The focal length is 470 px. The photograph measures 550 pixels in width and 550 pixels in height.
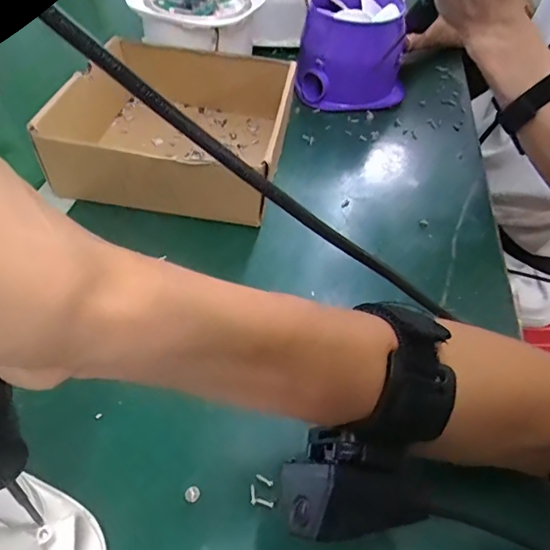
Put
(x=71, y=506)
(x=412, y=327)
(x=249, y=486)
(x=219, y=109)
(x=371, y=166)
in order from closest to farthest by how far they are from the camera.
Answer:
(x=412, y=327) < (x=71, y=506) < (x=249, y=486) < (x=371, y=166) < (x=219, y=109)

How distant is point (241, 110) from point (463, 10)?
244 mm

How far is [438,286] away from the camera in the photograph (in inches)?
15.50

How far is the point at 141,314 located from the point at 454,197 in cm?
40.5

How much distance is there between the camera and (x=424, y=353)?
0.650ft

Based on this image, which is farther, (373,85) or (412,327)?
(373,85)

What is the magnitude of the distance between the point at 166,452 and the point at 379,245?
0.840 feet

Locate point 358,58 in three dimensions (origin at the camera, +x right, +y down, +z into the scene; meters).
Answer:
(0.095, -0.247, 0.534)

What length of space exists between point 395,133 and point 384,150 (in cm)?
4.0

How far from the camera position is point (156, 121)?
51.8cm

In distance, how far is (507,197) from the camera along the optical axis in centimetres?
58.5

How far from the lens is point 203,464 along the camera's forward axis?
0.283 metres

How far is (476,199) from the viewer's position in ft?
1.515

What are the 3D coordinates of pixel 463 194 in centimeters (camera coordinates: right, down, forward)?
(18.8, -8.0, 46.7)

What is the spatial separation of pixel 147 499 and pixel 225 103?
42.5 cm

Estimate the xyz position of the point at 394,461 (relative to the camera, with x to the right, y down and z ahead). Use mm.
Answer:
(52, 81, 204)

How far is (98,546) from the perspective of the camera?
0.780ft

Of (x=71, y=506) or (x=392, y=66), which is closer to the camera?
(x=71, y=506)

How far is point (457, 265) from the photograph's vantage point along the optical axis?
40.5 cm

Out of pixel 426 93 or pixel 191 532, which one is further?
pixel 426 93

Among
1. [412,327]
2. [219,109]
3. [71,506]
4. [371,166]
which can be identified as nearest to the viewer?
[412,327]

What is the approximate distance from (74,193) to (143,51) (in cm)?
20.1

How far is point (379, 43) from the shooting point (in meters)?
0.518
